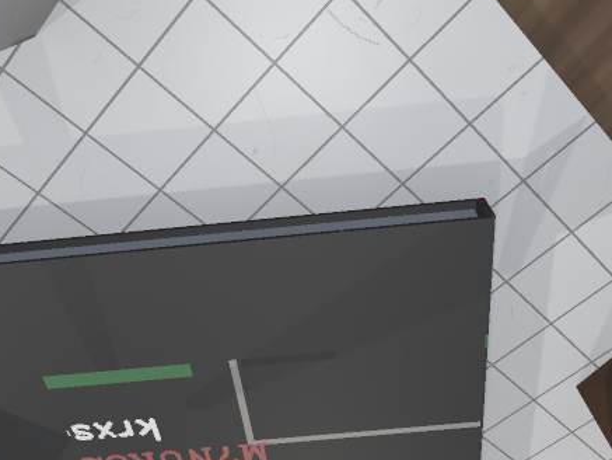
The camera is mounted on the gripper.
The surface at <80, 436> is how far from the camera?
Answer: approximately 5.6 inches
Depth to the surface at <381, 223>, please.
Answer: approximately 4.7 inches
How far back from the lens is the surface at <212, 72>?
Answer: approximately 4.2 inches
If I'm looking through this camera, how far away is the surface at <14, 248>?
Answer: approximately 4.9 inches
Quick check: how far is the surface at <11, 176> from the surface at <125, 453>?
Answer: approximately 3.0 inches
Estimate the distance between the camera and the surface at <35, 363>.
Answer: approximately 5.1 inches
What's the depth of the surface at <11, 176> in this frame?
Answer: approximately 4.6 inches
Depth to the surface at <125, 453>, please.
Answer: approximately 5.7 inches
